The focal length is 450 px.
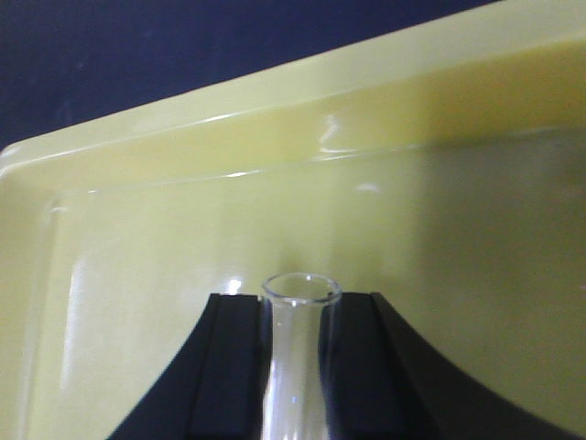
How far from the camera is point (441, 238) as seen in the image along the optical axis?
13.6 cm

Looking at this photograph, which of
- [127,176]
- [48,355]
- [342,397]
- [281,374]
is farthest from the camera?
[48,355]

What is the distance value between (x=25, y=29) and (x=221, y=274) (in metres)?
0.30

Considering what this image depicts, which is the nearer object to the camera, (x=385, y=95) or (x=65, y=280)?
(x=385, y=95)

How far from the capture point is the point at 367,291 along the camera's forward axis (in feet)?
0.49

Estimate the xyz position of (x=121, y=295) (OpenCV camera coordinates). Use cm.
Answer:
(-8.4, 4.5, 22.3)

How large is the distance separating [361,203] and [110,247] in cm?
14.4

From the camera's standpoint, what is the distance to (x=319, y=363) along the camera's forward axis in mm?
100

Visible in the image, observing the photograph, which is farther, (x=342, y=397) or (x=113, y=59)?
(x=113, y=59)

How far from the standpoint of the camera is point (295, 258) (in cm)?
16.8

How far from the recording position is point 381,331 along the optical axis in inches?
3.87

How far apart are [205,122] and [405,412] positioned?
11.7cm

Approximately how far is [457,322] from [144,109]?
5.43 inches

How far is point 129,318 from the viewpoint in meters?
0.22

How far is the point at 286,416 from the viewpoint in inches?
4.36

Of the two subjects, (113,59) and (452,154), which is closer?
(452,154)

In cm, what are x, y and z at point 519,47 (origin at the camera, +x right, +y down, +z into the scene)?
(5.1, -3.6, 10.3)

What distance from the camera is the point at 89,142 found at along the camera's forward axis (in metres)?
0.20

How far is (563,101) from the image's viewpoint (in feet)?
0.37

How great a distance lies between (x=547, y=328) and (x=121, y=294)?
0.603 ft

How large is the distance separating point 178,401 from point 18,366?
23.1cm

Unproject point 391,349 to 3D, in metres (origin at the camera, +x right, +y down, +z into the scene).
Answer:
(0.020, 0.029, 0.089)

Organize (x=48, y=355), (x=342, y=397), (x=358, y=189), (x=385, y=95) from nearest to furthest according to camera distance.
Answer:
(x=342, y=397), (x=385, y=95), (x=358, y=189), (x=48, y=355)
